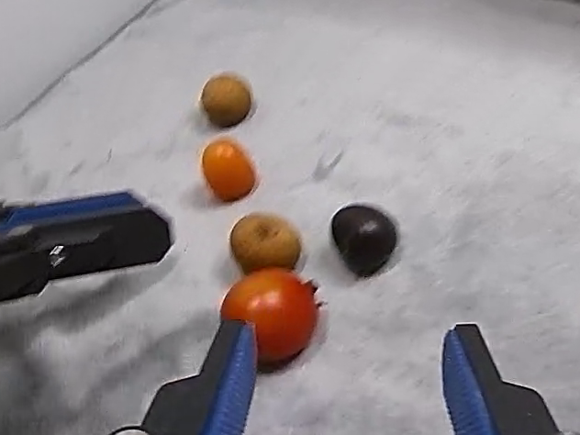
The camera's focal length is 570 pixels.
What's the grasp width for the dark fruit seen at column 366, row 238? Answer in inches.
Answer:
roughly 0.9in
